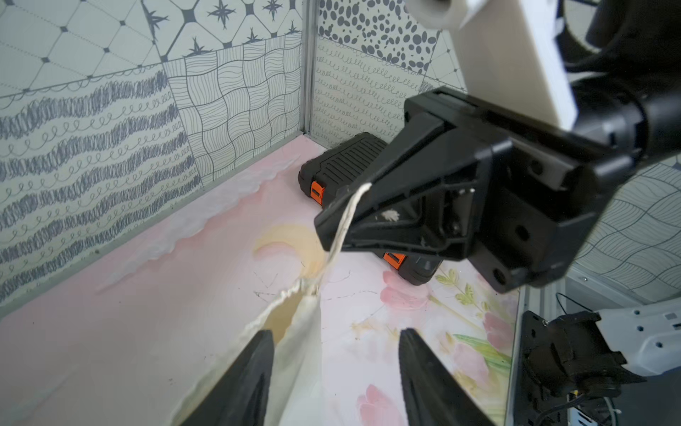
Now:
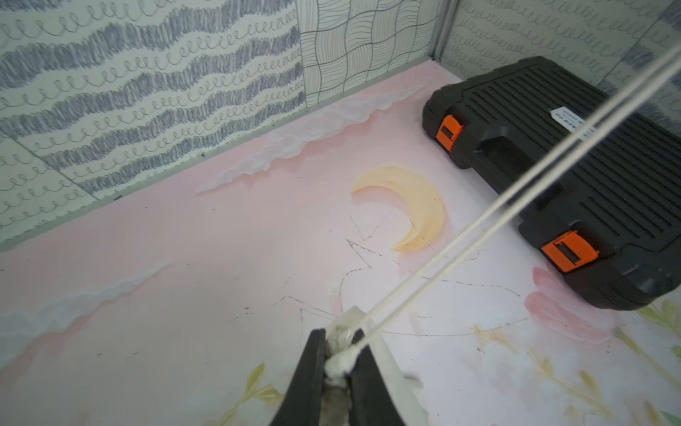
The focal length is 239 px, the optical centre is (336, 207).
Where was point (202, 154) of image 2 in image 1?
[96, 251]
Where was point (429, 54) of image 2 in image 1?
[301, 129]
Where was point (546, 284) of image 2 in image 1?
[390, 280]
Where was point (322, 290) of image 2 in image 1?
[238, 339]
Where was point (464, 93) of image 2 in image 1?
[322, 165]
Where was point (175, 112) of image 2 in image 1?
[63, 220]
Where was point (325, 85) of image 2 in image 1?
[217, 166]
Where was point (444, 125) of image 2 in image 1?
[312, 188]
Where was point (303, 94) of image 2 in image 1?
[198, 177]
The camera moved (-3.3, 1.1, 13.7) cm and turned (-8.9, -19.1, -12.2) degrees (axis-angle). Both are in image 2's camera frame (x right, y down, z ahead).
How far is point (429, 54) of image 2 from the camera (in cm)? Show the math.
Same point in image 1: (301, 129)
Lens distortion: small, but non-square pixels can throw off triangulation
Estimated depth ≈ 64.6 cm
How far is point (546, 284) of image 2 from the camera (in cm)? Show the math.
Same point in image 1: (390, 280)
Lens distortion: small
Without the rotation = (390, 280) rotated by (8.9, 19.1, 12.2) degrees = (464, 267)
Parallax in x = 464 - 546 = -82 px
Pixels from centre = 464 - 336 = 128 px
Depth = (focal length × move right - pixels from centre × move ahead) / parallax = (239 × (-3.3) - 128 × 13.7) / (-82) = (-788.7 - 1753.6) / (-82) = -2542.3 / (-82) = 31.0 cm
